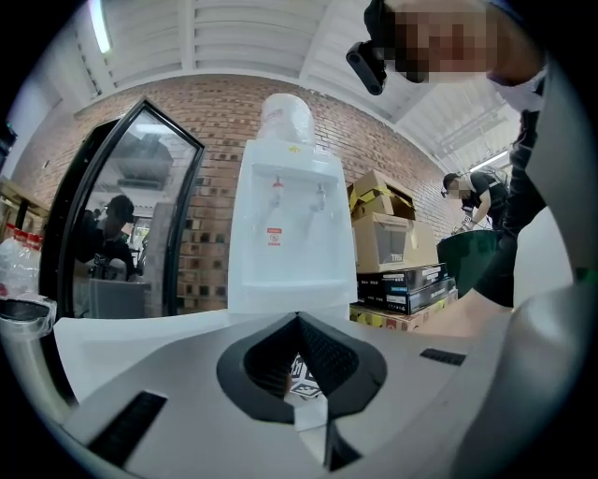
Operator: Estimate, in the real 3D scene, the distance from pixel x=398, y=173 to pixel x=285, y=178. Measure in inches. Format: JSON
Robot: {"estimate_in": 56.8}
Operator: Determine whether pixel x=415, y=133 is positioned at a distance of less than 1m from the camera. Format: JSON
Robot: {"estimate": false}
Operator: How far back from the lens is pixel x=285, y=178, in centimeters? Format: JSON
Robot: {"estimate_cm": 36.1}
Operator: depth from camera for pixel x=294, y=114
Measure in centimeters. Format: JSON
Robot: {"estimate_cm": 46.1}
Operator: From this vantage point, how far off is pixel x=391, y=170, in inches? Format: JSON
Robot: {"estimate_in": 46.3}
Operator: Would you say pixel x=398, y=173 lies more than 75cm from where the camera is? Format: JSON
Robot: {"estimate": true}
